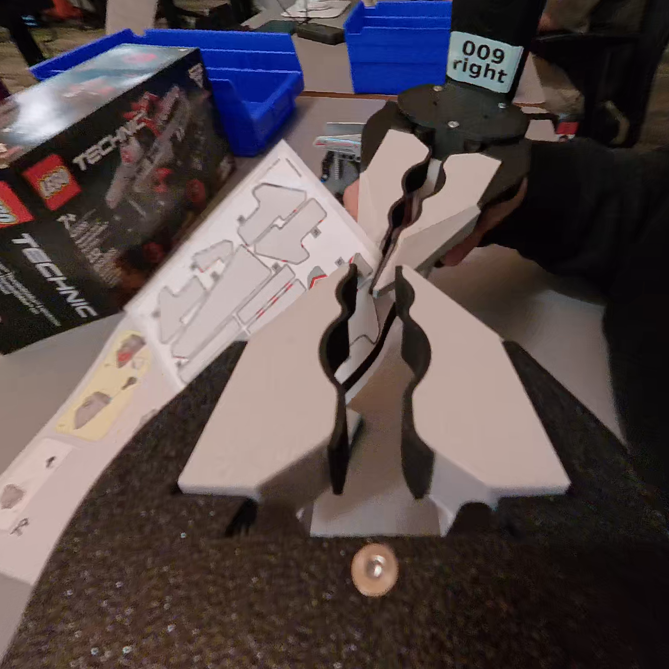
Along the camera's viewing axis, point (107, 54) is 408mm out.
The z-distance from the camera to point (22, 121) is 302mm.
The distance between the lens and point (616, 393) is 260mm.
